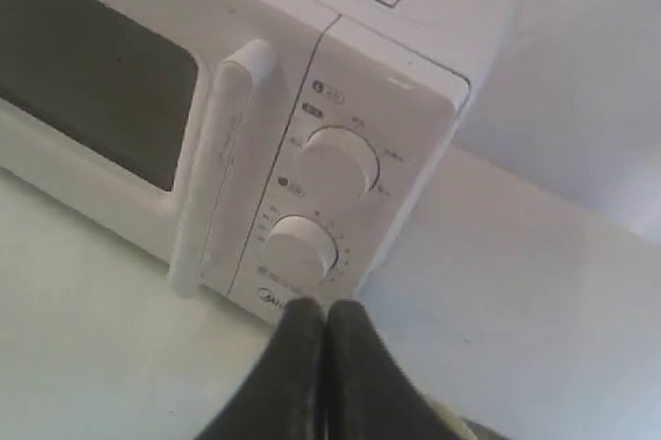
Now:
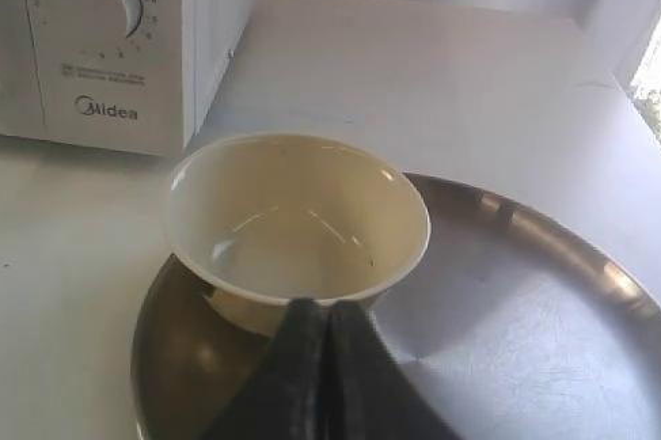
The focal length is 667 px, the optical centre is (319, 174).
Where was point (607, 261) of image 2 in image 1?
out of view
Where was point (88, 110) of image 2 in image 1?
[265, 298]
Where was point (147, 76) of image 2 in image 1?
[319, 298]
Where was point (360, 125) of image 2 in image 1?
[475, 349]
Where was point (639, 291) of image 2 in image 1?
out of view
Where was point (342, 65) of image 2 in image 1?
[479, 268]
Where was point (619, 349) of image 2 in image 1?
out of view
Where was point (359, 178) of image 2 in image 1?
out of view
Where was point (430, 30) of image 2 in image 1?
[572, 247]
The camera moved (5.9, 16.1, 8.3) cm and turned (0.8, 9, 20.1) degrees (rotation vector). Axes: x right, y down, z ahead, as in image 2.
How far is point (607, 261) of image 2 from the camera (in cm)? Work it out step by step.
Same point in image 1: out of view, so can't triangulate
Depth ≈ 38.7 cm
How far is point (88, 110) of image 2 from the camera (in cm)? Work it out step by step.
Same point in image 1: (265, 298)
Lens distortion: small
With the camera's turn undone = (265, 298) rotated by (-0.8, -9, -20.1) degrees = (208, 340)
Shift in y = 340 - 110 = 230 px
Pixels from centre = 340 - 174 = 166 px
Depth = (focal length * move down - pixels from centre * move ahead) / shift = (667 * 16.1 - 166 * 8.3) / 230 = (10738.7 - 1377.8) / 230 = 9360.9 / 230 = 40.7 cm
